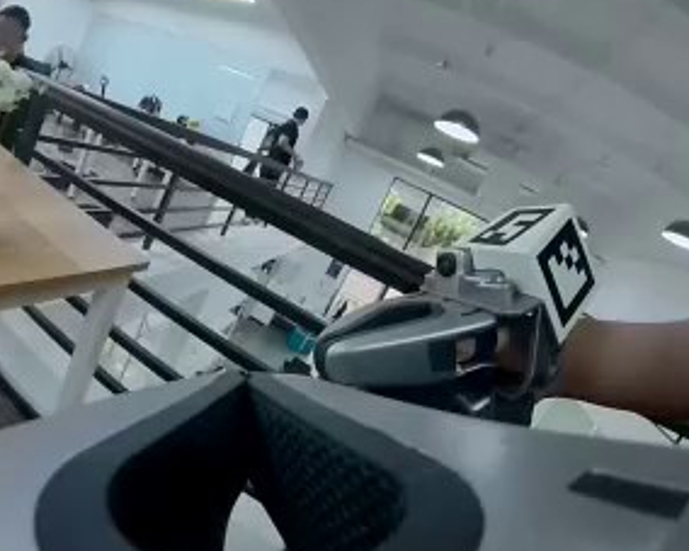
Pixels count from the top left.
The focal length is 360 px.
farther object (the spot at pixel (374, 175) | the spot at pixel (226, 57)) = The spot at pixel (374, 175).
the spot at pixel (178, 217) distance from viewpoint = 2.6 m.
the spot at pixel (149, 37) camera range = 4.4 m.
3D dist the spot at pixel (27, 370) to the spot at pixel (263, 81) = 4.9 m.
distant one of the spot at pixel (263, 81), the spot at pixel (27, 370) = The spot at pixel (263, 81).
